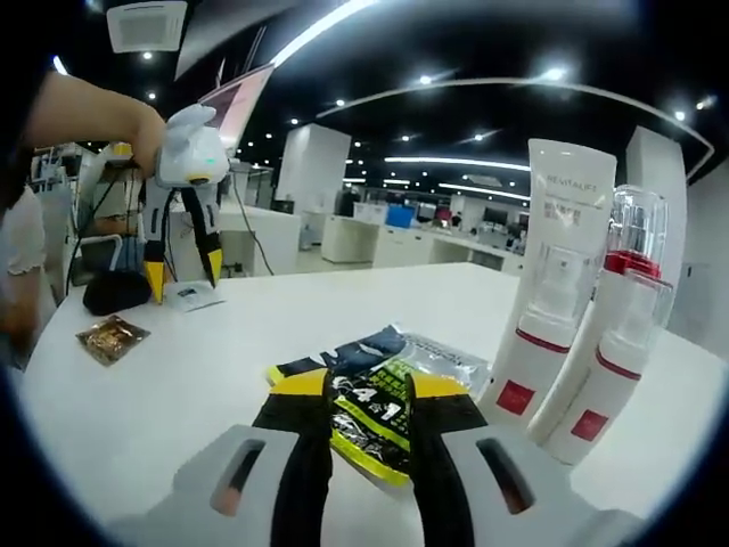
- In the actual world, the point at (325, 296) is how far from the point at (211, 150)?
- 0.24 m
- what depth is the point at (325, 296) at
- 0.34 m
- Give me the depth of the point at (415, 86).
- 2.44 m
